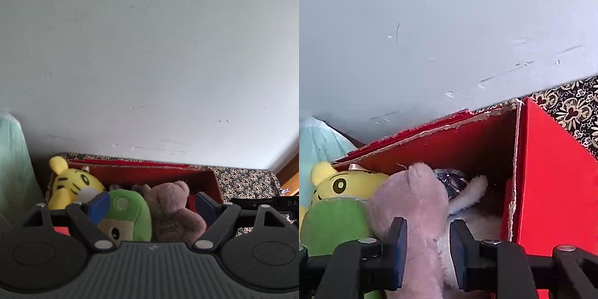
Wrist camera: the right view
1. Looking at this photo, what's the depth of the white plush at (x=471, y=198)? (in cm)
29.1 centimeters
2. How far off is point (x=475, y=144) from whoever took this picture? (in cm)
29.9 centimeters
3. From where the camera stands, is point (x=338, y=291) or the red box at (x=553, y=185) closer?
point (x=338, y=291)
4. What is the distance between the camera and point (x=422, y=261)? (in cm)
23.1 centimeters
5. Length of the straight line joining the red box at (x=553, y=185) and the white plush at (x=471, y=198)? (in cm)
8.5 centimeters
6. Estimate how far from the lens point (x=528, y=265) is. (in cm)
8.4 centimeters
